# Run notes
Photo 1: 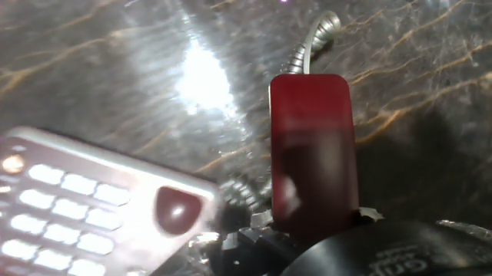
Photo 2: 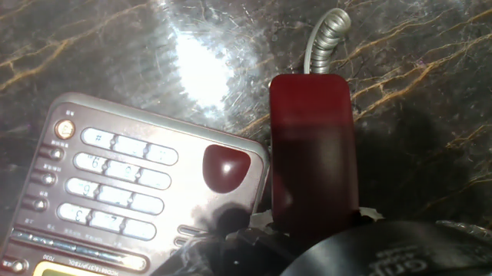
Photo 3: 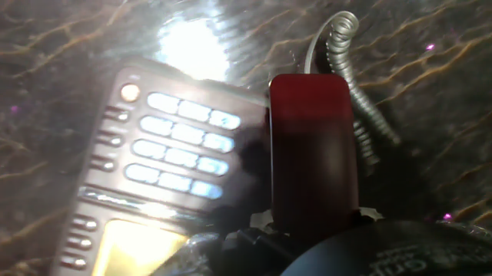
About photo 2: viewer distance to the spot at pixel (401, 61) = 29.0cm
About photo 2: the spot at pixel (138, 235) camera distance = 24.9cm
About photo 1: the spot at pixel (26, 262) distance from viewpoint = 24.0cm
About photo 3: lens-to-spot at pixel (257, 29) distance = 28.9cm
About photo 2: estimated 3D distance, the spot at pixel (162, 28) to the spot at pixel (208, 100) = 6.8cm
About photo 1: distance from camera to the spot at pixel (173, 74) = 27.4cm
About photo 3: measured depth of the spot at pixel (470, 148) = 31.9cm
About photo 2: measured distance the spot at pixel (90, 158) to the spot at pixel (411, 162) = 25.6cm
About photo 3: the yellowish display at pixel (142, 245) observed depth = 24.6cm
